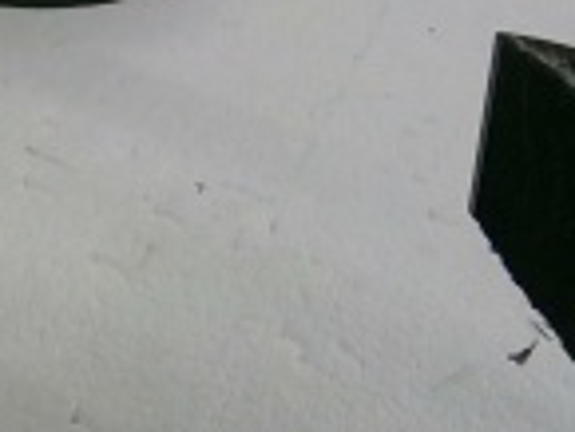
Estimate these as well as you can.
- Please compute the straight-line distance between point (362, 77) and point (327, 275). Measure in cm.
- 6.9 centimeters.
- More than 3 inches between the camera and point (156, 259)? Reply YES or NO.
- YES.
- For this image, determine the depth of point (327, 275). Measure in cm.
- 20.0 centimeters.
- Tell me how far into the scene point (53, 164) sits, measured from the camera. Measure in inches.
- 8.4 inches.
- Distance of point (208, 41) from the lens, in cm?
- 24.7 centimeters.
